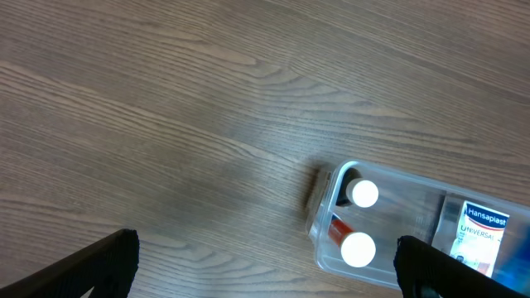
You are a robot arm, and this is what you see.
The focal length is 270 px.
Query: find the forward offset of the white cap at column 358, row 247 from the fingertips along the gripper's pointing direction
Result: 0.123 metres along the approach axis.
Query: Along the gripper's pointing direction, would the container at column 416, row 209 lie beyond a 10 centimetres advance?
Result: Yes.
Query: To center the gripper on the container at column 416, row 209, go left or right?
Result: Hmm, right.
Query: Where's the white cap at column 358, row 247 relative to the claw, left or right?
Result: Going by the photo, right.
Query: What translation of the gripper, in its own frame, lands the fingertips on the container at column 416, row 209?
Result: Shift 0.236 metres right, 0.196 metres down and 0.264 metres forward.
